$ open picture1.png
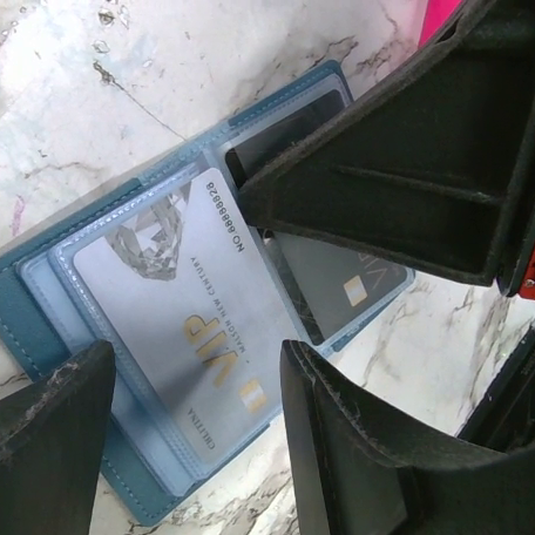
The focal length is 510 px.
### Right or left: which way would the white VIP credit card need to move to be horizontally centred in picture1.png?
right

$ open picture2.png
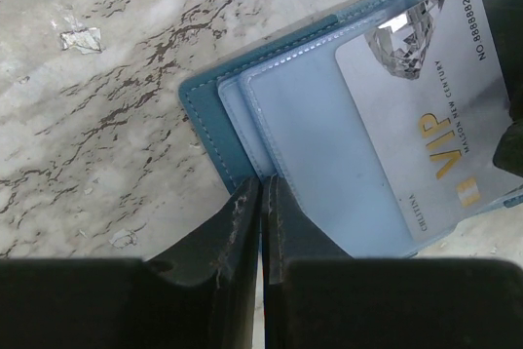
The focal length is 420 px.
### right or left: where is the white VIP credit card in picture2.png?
right

